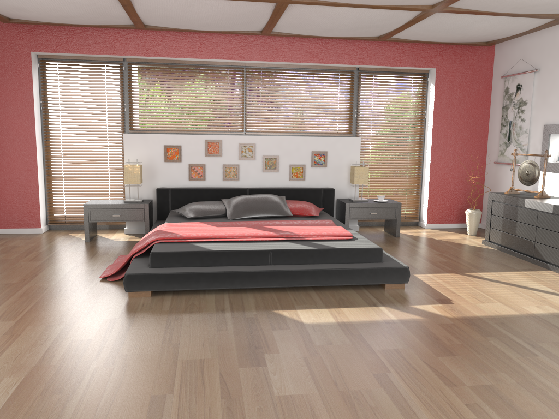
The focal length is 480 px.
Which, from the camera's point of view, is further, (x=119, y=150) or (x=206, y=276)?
(x=119, y=150)

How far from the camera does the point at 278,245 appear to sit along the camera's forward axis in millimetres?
3940

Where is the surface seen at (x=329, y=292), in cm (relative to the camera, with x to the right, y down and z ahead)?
(39, 64, 376)

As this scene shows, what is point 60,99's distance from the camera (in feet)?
19.2

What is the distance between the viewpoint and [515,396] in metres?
2.26

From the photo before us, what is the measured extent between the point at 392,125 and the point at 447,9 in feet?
7.04

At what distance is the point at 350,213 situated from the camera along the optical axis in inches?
228

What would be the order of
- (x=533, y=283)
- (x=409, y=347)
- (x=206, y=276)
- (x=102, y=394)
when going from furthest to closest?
(x=533, y=283), (x=206, y=276), (x=409, y=347), (x=102, y=394)

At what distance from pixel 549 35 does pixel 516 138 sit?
3.89ft

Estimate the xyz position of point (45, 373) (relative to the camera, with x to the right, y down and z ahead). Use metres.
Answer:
(-1.16, 0.82, 2.40)

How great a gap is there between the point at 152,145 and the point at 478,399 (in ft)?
15.0

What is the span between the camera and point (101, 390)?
2.26m

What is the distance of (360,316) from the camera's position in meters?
3.25

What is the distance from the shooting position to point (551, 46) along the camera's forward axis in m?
5.29

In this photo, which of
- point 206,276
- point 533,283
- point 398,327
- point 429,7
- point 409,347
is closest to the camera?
point 409,347

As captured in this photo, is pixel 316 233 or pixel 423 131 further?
pixel 423 131

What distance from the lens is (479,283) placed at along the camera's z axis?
4.04m

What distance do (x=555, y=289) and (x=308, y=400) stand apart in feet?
8.89

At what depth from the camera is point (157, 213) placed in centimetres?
570

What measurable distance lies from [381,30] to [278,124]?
1.73m

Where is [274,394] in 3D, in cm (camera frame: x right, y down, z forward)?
(-2, 86, 224)

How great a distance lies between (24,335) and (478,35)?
5154mm
